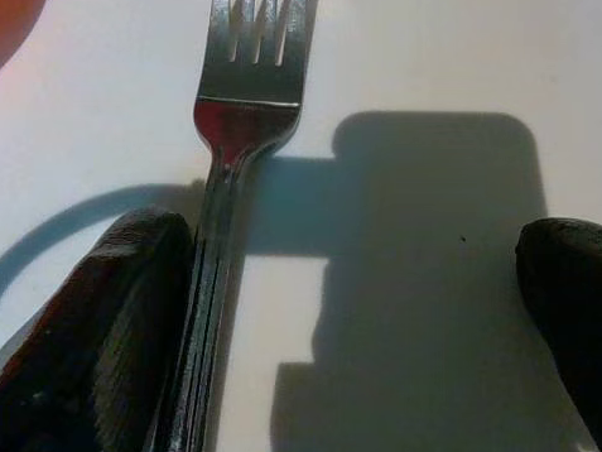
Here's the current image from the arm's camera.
Can you tell if pixel column 389, row 440 is closer to the camera than pixel column 483, row 5? Answer yes or no.
Answer: Yes
Depth estimate for pixel column 446, row 317, please. No need to be exact.
Answer: Approximately 10 cm
Is pixel column 367, row 399 less than 20 cm from the camera? Answer yes or no.
Answer: Yes
camera to pixel column 380, row 446 distance pls
No need to be exact.
Answer: Approximately 9 cm
